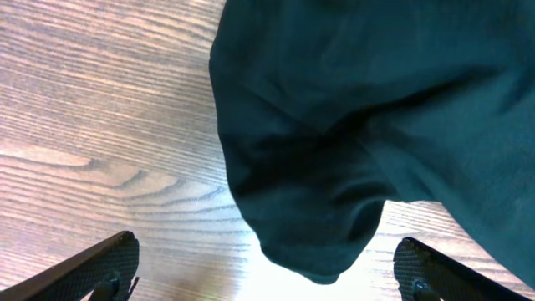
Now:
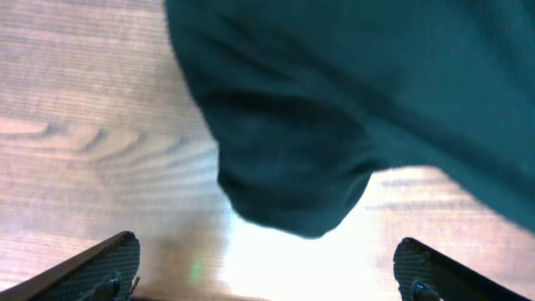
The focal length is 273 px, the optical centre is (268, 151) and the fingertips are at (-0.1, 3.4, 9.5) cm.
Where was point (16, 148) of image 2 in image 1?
[56, 177]
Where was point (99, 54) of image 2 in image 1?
[152, 104]
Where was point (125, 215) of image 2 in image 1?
[148, 251]
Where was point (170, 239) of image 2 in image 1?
[187, 280]
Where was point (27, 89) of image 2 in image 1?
[78, 126]
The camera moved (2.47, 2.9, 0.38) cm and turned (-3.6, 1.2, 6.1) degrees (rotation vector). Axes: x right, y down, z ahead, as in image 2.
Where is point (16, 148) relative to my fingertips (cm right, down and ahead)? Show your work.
Match in image 1: (56, 177)
Lens distortion: small
Corrected for the turn = (56, 177) rotated by (3.6, -1.2, -6.1) degrees = (51, 183)
Disparity in x = 51 - 16 = 35 px
Pixels from centre = 51 - 268 = -217 px
Depth = (focal length * move right - pixels from centre * move ahead) / disparity = (273 * 2.47 - (-217) * 0.38) / 35 = (674.31 - (-82.46)) / 35 = 756.77 / 35 = 21.6 cm
Right of the camera ≈ -20.3 cm
Down from the camera ≈ -0.2 cm
Offset = (right, down, depth) - fingertips = (-20.3, -0.2, 21.6) - (-0.1, 3.4, 9.5) = (-20.2, -3.6, 12.1) cm
If I closed now, would that point be between the fingertips? no
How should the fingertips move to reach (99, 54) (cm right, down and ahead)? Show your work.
Match in image 1: (152, 104)
Lens distortion: small
Corrected for the turn = (152, 104) rotated by (3.6, -1.2, -6.1) degrees = (138, 99)
Disparity in y = 99 - 54 = 45 px
Pixels from centre = 99 - 151 = -52 px
Depth = (focal length * move down - pixels from centre * move ahead) / disparity = (273 * 2.9 - (-52) * 0.38) / 45 = (791.7 - (-19.76)) / 45 = 811.46 / 45 = 18.0 cm
Right of the camera ≈ -11.4 cm
Down from the camera ≈ -6.5 cm
Offset = (right, down, depth) - fingertips = (-11.4, -6.5, 18.0) - (-0.1, 3.4, 9.5) = (-11.3, -9.9, 8.5) cm
If I closed now, would that point be between the fingertips? no
